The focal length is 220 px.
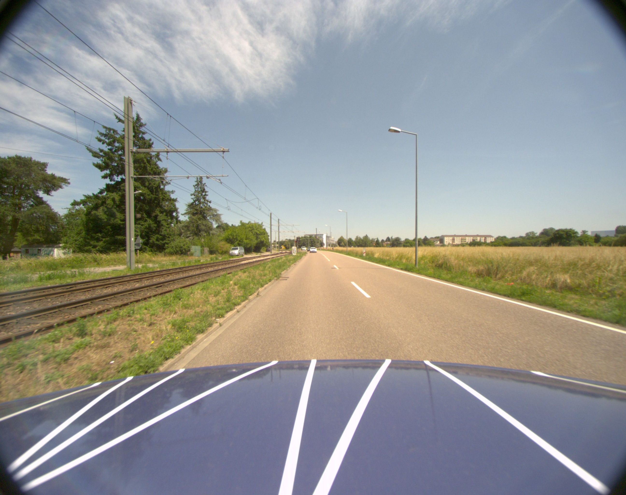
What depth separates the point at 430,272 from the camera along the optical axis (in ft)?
40.8

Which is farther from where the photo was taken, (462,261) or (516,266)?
(462,261)

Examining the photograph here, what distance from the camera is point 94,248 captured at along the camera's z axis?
30.4 metres

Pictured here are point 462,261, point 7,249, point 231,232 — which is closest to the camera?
point 462,261

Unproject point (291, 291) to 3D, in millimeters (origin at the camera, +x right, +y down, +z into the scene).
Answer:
(-872, 1619, 8504)

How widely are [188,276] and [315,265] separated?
9.93 m

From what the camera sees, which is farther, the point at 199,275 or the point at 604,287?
the point at 199,275

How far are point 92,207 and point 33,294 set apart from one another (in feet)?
102

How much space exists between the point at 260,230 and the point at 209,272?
62865 millimetres

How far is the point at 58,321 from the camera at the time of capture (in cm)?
525

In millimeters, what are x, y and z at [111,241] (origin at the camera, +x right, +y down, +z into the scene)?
(-28174, -1140, 30591)

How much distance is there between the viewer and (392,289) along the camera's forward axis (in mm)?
8335

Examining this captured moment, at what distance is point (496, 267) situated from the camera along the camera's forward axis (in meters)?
9.10

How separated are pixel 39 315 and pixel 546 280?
47.3 feet

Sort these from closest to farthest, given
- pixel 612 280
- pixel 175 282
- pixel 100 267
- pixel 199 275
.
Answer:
pixel 612 280 < pixel 175 282 < pixel 199 275 < pixel 100 267

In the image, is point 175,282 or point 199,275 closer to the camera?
point 175,282

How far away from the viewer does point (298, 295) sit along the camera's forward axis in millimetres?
7742

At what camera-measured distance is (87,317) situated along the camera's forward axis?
5453mm

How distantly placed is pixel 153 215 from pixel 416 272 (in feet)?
120

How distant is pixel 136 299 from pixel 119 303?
1.76ft

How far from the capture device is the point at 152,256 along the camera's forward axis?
29.3 metres

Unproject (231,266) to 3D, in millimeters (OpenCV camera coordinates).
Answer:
(-7092, 1418, 18705)

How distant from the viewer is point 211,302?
617 cm
